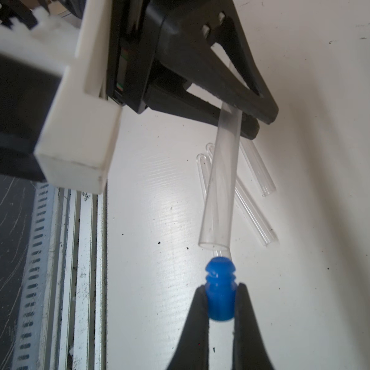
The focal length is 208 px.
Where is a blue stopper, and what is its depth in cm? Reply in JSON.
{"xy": [218, 275], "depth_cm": 8.5}
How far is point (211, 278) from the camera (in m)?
0.085
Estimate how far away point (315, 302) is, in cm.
21.5
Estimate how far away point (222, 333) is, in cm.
22.4
